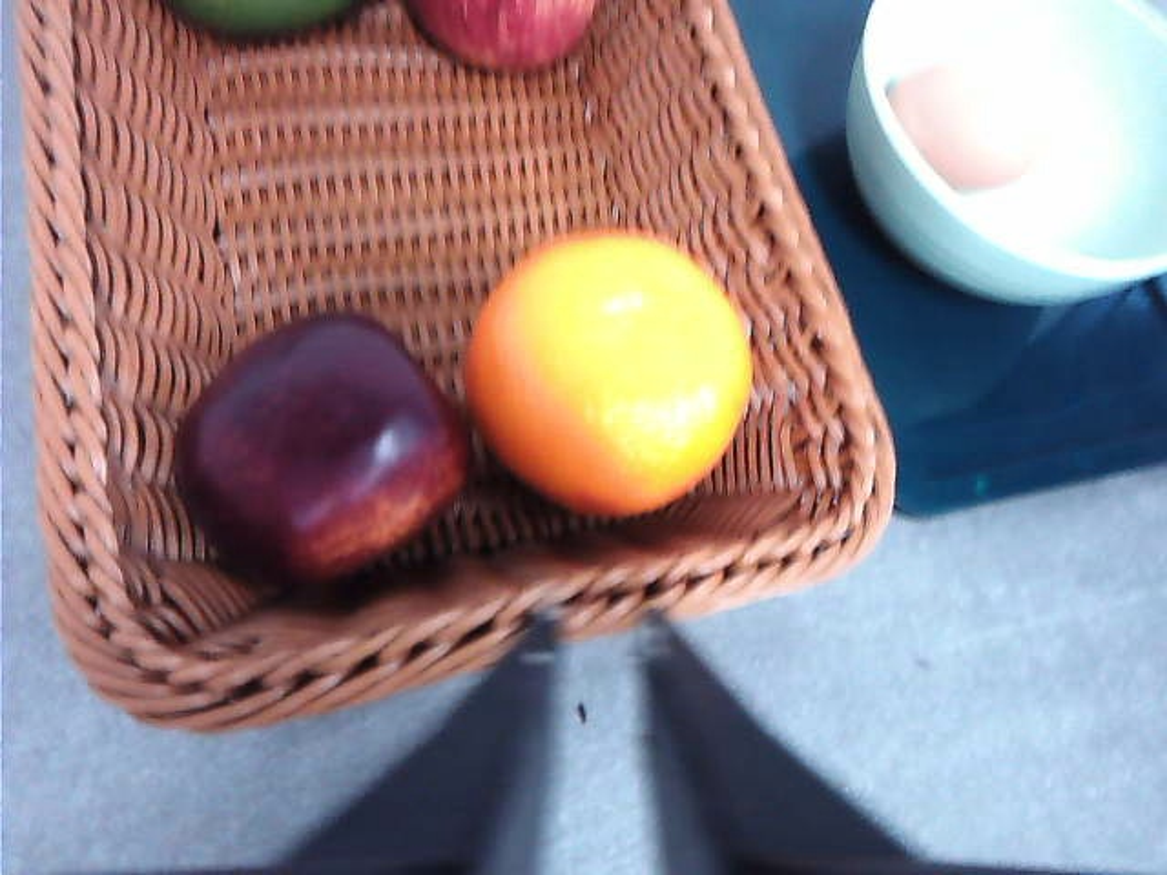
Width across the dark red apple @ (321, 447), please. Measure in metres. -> About 0.061 metres
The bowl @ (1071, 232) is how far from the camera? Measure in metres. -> About 0.315 metres
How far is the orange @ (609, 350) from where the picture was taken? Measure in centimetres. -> About 20.2 centimetres
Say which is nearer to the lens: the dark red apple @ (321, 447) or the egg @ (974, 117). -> The dark red apple
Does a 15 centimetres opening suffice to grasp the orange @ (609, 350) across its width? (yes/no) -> Yes
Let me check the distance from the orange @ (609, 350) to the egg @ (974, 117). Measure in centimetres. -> About 21.9 centimetres
